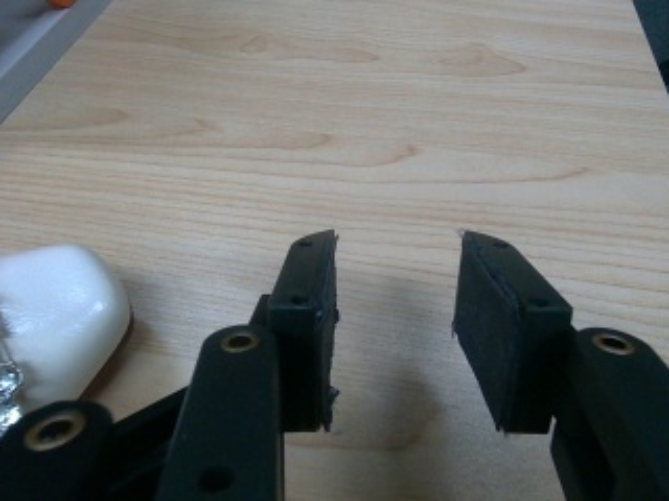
Q: If you measured from the camera, would the spot at pixel (254, 295) or the spot at pixel (147, 142) be closer?
A: The spot at pixel (254, 295)
Q: If you measured from the camera, would the spot at pixel (350, 307) or the spot at pixel (316, 153) be closer?
A: The spot at pixel (350, 307)
Q: If you measured from the camera, would the spot at pixel (231, 374) or the spot at pixel (231, 90) be closer?
A: The spot at pixel (231, 374)
Q: Quick one: depth of the spot at pixel (191, 199)?
A: ~16.1 cm
Q: Measure the spot at pixel (231, 90) to the spot at pixel (350, 307), straight line.
A: ~11.5 cm
